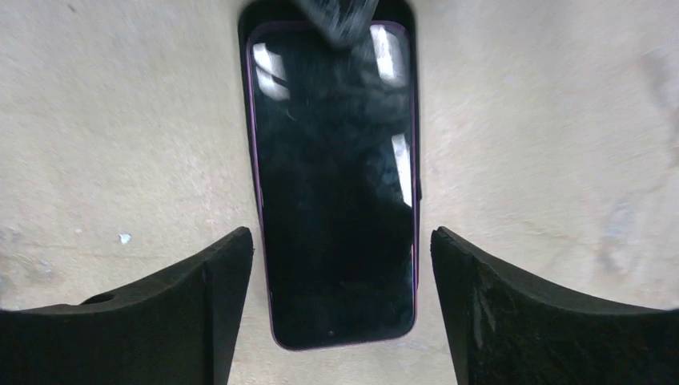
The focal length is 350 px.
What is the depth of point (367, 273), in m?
0.166
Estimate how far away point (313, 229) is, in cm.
16.0
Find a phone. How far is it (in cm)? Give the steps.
Pixel: (331, 103)
Edges: (328, 46), (345, 343)
Span in the image = sqrt((345 - 328)^2 + (343 - 46)^2) = 297 px
Real span ≈ 13.8 cm
Distance from the camera = focal length * real span / span in the image = 350 * 13.8 / 297 = 16.3 cm
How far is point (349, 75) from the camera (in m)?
0.146
